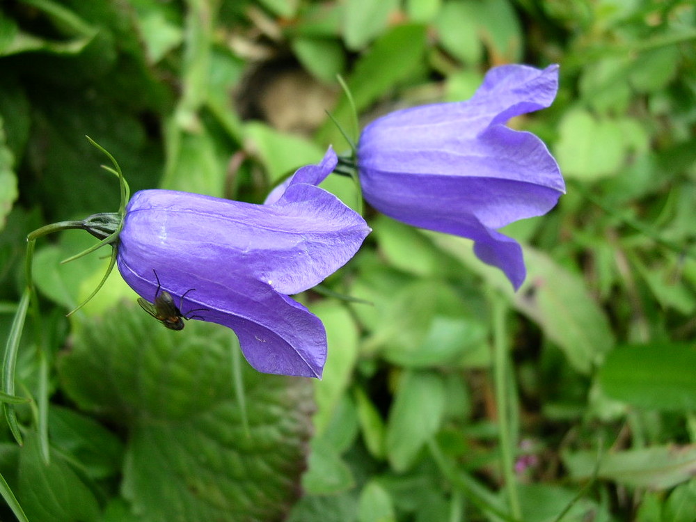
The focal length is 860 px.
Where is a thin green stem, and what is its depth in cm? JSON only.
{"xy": [239, 387], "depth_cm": 10.7}
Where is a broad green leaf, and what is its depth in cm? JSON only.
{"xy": [547, 302], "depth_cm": 15.4}
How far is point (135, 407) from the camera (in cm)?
12.1
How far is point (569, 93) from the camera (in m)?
0.180
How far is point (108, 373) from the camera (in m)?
0.119
